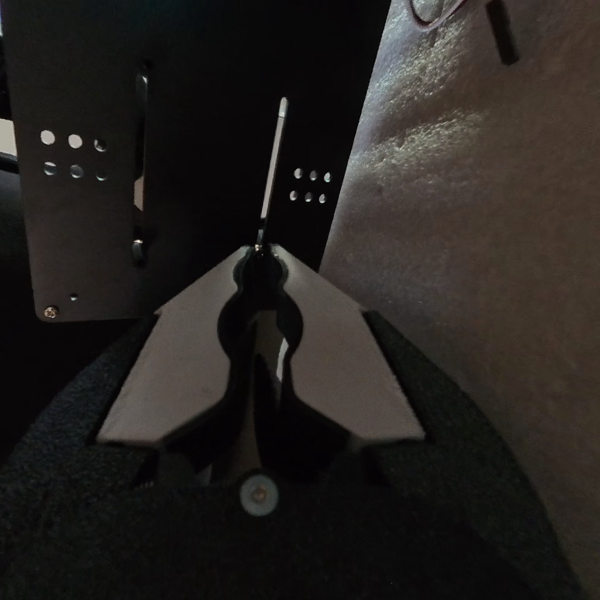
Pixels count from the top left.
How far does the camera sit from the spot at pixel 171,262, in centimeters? ~14.3 cm
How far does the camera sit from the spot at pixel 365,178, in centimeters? ~14.5 cm
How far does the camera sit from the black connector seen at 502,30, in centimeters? ~8.4 cm
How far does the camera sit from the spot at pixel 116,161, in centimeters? ~11.3 cm
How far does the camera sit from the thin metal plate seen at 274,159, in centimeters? ~14.3 cm
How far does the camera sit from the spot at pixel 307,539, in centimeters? ~4.9 cm
